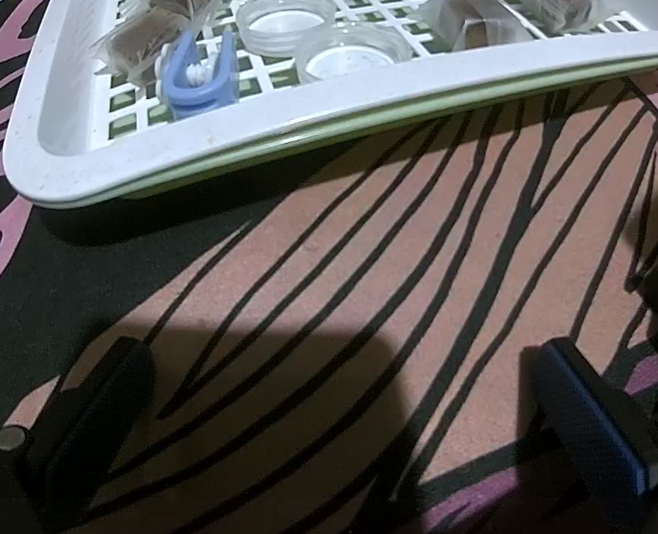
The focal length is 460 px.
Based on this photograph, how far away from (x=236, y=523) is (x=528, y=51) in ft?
0.51

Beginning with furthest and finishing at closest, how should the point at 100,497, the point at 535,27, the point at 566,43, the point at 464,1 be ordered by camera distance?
the point at 535,27 → the point at 464,1 → the point at 566,43 → the point at 100,497

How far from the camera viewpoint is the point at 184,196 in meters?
0.14

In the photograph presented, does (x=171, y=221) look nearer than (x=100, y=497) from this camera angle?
No

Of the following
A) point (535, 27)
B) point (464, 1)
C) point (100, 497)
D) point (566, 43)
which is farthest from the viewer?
point (535, 27)

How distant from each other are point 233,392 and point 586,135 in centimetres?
15.6

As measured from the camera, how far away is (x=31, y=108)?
12.0cm

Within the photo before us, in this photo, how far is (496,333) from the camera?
0.12 metres

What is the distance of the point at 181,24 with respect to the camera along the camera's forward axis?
0.491ft

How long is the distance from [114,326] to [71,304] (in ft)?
0.06

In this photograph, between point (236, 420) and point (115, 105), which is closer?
point (236, 420)

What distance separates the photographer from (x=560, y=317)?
12.0cm

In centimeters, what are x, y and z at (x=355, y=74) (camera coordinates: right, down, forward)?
(0.7, -5.2, 11.6)

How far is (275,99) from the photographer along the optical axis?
0.368 feet

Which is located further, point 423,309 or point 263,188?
point 263,188

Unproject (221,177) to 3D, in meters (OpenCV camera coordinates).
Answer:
(-0.036, -0.030, 0.148)

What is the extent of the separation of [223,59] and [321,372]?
0.330ft

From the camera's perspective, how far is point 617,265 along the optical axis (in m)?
0.13

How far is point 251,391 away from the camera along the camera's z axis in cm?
11.4

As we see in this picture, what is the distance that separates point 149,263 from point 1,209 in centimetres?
7.7

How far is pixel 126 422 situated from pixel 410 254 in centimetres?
9.0

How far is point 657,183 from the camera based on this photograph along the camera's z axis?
142 mm

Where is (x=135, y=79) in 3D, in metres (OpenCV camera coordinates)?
(-0.074, -0.068, 0.150)
